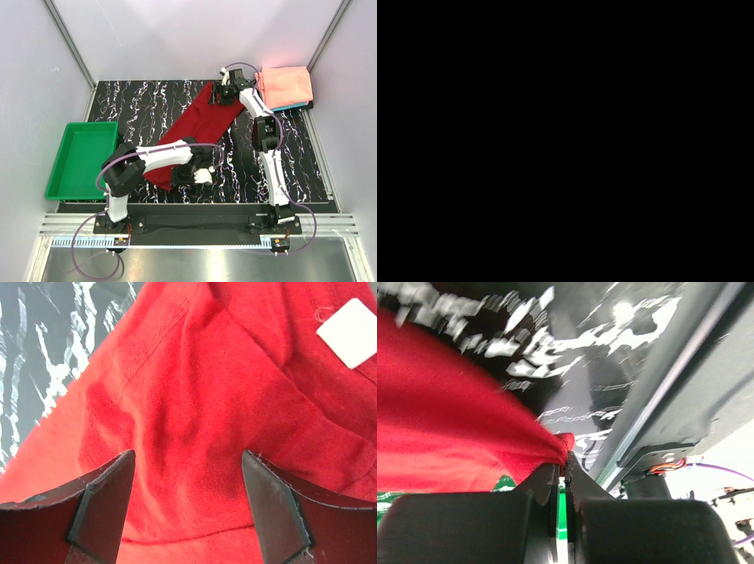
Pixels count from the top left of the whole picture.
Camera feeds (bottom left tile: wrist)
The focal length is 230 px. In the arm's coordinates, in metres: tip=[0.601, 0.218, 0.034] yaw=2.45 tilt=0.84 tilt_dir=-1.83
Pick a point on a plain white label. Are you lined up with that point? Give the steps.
Plain white label: pixel (351, 331)
Spot straight below the gripper: (193, 452)
Error right in the image ≈ 0.086 m
Error up in the image ≈ 0.070 m
Image right, in the arm's axes = (cos(yaw), sin(yaw)) = (cos(2.45), sin(2.45)) = (-0.770, 0.638)
Image up, in the arm's axes = (-sin(yaw), cos(yaw)) = (-0.638, -0.770)
Move = error right × image right + error up × image up = 0.086 × (-0.770, 0.638) + 0.070 × (-0.638, -0.770) = (-0.111, 0.001) m
Target = tip + move = (0.601, 0.218) + (-0.111, 0.001) = (0.490, 0.219) m
Distance to move = √((-0.111)² + 0.001²) = 0.111 m
Lined up (within 0.02 m)? 0.111 ≥ 0.02, so no
